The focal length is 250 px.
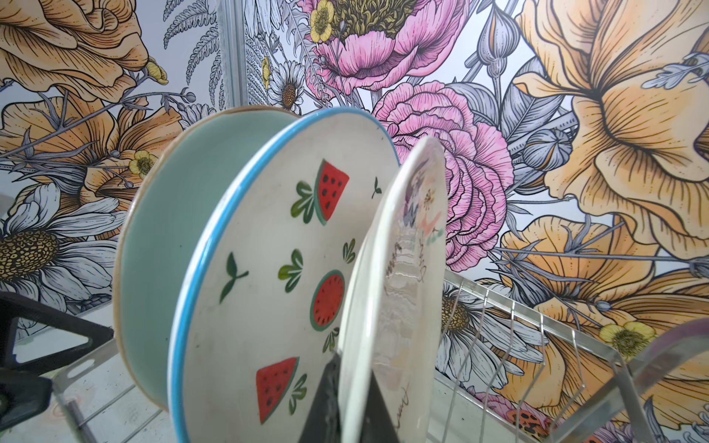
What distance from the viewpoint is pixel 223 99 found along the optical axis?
63.2cm

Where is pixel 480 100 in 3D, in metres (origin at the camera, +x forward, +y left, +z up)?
(0.357, -0.191, 0.181)

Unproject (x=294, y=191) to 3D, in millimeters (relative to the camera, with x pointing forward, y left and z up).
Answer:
(114, 24, 18)

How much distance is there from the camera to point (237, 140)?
0.131 meters

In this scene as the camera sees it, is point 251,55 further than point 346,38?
Yes

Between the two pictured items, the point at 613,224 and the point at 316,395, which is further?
the point at 613,224

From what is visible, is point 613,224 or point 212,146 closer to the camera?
point 212,146

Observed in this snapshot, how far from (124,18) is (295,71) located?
303 millimetres

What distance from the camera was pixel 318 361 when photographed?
170mm

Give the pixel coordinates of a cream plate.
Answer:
(403, 260)

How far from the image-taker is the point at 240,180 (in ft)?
0.274

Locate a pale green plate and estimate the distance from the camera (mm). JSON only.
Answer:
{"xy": [161, 268], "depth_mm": 113}

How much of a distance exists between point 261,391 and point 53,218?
636 mm

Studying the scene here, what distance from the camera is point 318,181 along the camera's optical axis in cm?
12.7

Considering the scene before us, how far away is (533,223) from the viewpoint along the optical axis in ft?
1.190

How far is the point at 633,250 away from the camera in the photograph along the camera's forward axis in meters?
0.308

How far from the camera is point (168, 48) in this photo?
1.674 feet

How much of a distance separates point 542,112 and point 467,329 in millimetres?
357

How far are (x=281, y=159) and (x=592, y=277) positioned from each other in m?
0.444
